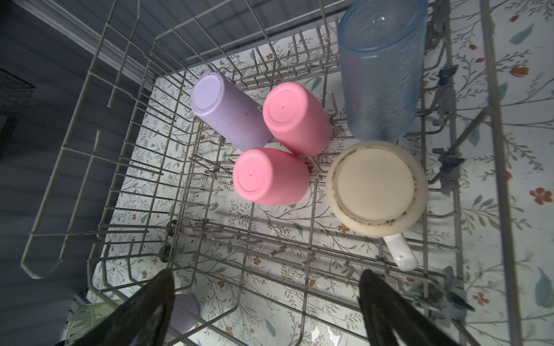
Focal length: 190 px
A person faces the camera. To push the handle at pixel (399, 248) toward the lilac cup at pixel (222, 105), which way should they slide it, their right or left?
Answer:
right
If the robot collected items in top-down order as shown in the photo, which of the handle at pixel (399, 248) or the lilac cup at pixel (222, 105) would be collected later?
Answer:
the handle
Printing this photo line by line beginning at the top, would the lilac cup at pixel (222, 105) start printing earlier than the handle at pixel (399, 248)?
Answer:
yes
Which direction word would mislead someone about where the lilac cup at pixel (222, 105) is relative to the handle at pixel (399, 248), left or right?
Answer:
right
